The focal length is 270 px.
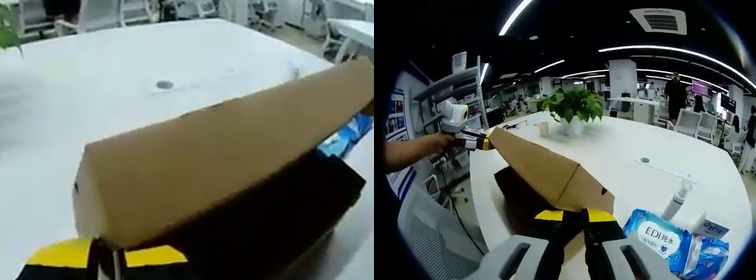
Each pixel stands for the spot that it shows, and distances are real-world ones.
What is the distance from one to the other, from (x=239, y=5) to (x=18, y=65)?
12.117 ft

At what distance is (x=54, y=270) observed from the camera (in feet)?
0.25

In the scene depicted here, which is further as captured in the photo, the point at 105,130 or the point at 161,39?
the point at 161,39

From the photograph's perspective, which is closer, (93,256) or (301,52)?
(93,256)

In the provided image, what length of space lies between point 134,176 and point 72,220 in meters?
0.24

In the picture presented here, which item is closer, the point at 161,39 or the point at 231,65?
the point at 231,65

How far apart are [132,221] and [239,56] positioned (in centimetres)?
82.4

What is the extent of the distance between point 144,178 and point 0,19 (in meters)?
0.53

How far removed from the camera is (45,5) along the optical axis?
7.372ft

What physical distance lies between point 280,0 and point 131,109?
5.10 meters

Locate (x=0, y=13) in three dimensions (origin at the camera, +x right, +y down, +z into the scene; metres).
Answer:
(-0.361, -0.257, 0.405)

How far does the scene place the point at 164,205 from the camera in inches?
3.94

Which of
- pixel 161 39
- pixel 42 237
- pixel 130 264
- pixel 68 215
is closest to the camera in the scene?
pixel 130 264

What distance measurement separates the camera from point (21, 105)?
19.47 inches

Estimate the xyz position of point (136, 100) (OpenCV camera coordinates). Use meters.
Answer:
(-0.103, -0.081, 0.549)

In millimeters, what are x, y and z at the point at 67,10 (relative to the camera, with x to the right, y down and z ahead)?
(-1166, -1333, 2352)

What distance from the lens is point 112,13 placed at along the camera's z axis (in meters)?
2.03

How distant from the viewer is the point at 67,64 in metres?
0.69

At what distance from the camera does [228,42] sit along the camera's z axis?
3.121ft

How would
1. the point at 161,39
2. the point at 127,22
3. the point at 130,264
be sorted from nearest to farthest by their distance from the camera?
the point at 130,264 < the point at 161,39 < the point at 127,22

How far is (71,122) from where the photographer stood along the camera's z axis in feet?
1.52

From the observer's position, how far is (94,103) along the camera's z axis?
52.8 centimetres
